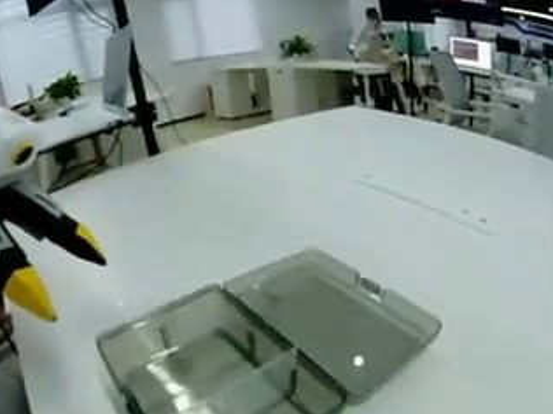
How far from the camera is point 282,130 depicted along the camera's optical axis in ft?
3.37

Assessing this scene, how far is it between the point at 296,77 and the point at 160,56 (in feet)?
6.85

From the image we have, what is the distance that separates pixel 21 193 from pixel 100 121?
0.66 m

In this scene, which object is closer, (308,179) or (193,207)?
(193,207)

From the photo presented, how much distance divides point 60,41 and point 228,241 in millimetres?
5109

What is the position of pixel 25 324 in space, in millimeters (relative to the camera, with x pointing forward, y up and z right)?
(329, -125, -277)

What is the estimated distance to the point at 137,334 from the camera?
268mm

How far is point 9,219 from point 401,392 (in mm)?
387

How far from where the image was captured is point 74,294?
0.38 meters

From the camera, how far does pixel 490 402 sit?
23.0cm

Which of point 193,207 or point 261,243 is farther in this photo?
point 193,207

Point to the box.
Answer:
[219, 397]

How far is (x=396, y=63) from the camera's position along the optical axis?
152.42 inches

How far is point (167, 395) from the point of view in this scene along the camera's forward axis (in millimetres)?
250

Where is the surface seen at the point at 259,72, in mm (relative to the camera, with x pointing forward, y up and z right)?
(4905, 1865, -156)

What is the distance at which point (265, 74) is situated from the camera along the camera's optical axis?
4.90m

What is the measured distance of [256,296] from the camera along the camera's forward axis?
1.062 feet

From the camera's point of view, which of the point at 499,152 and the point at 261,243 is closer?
the point at 261,243
